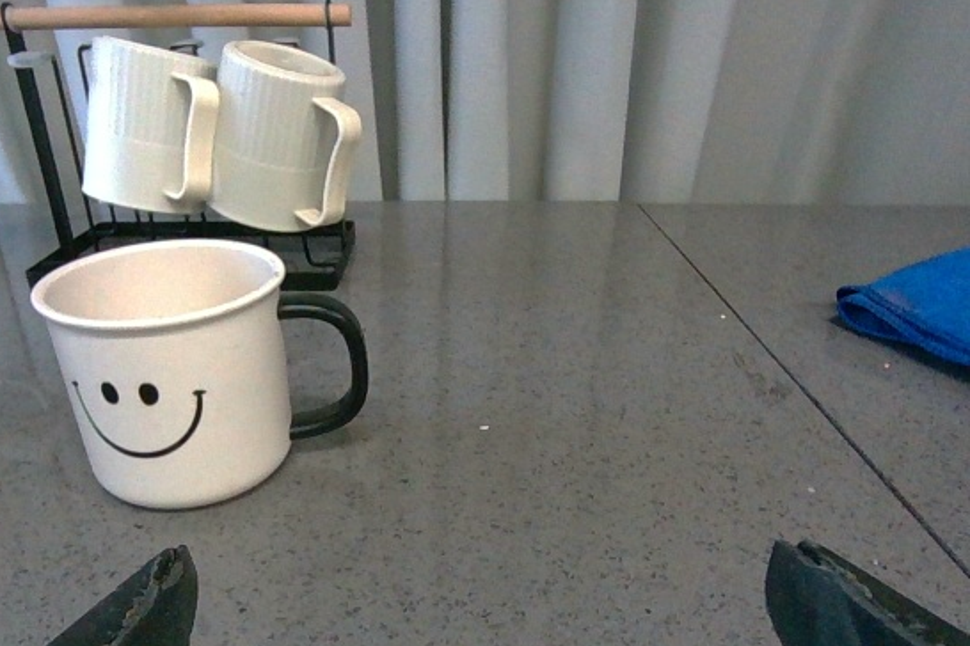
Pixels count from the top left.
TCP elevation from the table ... 11.1 cm.
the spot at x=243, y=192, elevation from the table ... 7.4 cm.
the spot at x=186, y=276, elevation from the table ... 7.2 cm.
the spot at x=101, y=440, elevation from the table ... 3.6 cm.
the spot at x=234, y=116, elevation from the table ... 11.9 cm.
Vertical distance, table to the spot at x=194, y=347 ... 7.5 cm.
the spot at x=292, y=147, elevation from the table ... 10.1 cm.
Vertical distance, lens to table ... 18.1 cm.
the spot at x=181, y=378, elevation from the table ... 6.4 cm.
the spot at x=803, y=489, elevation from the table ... 0.0 cm.
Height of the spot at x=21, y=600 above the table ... 0.0 cm.
